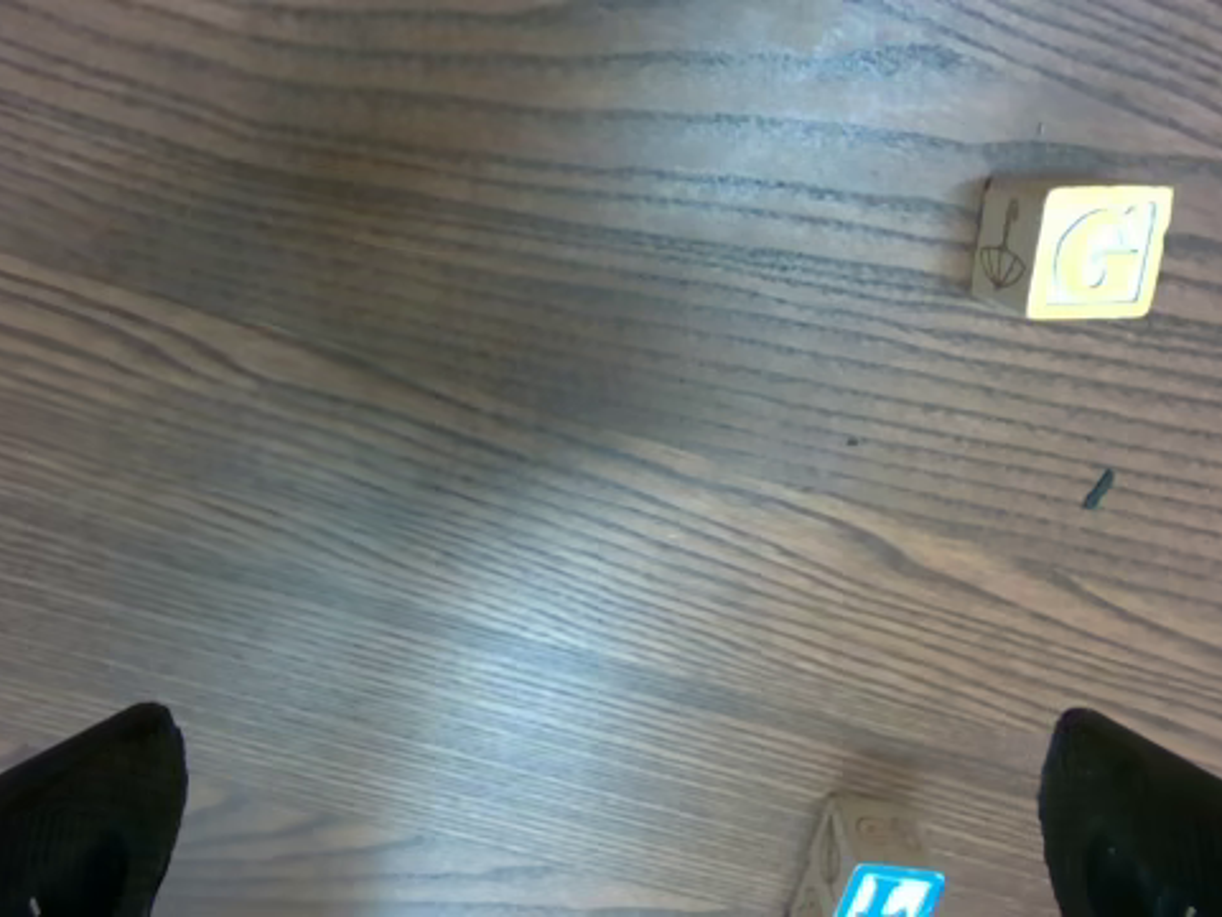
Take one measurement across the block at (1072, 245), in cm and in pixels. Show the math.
Real size: about 3.0 cm
Edge pixels: (1069, 318), (1075, 186)
Size in the image = sqrt((1075 - 1069)^2 + (318 - 186)^2) = 132 px
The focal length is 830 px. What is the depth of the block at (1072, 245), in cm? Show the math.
Depth = focal length * real size / size in the image = 830 * 3.0 / 132 = 18.9 cm
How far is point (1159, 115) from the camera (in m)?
0.208
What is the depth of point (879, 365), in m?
0.231
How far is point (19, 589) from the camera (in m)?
0.250
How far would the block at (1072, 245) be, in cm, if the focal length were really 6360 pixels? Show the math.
Depth = focal length * real size / size in the image = 6360 * 3.0 / 132 = 144.5 cm
